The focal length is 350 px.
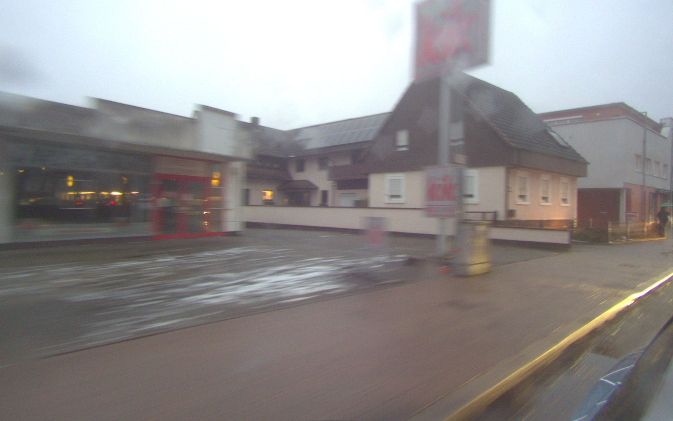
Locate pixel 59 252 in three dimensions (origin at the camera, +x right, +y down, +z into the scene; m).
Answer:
(-7.41, 1.19, 9.44)

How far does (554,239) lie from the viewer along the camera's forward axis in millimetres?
12185

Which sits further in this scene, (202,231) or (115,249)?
(202,231)

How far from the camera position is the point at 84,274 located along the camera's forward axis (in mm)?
6670

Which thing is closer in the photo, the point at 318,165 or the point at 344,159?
the point at 344,159

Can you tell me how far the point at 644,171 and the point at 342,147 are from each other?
24519 mm

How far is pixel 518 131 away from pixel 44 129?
18664 millimetres

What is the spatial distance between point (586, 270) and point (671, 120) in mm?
39228

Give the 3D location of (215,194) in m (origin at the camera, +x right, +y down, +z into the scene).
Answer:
(-5.47, -0.55, 16.27)

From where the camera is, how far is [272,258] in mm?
9094

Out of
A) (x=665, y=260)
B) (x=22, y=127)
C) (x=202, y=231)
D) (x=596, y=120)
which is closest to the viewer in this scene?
(x=22, y=127)

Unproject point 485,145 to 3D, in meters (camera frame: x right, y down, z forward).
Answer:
(7.45, -2.82, 16.85)

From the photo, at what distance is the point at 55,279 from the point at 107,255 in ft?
11.5

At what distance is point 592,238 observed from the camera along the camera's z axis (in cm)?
1513

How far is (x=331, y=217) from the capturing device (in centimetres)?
1894

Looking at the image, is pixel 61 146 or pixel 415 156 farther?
pixel 415 156

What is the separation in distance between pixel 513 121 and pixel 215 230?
15590 mm

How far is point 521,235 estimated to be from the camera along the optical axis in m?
12.9

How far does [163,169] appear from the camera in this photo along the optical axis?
12693 millimetres

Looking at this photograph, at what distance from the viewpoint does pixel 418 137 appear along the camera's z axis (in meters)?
19.1

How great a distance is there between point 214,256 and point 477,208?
13.0 metres

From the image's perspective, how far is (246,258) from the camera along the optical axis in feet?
29.5

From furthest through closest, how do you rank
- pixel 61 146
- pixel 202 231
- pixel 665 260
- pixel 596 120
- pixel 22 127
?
1. pixel 596 120
2. pixel 202 231
3. pixel 61 146
4. pixel 665 260
5. pixel 22 127
